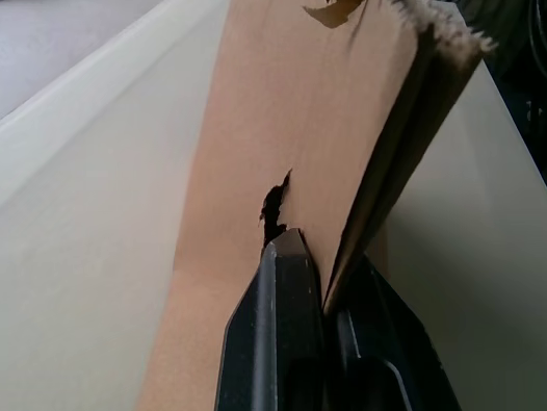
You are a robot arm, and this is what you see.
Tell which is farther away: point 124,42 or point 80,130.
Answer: point 124,42
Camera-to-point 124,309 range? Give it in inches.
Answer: 6.8 inches
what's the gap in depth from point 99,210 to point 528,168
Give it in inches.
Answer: 3.1 inches
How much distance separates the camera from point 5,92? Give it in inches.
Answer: 11.6 inches
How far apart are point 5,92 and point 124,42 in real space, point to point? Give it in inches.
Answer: 4.6 inches
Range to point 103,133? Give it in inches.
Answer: 10.7 inches
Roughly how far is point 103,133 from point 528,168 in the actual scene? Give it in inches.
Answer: 11.8 inches
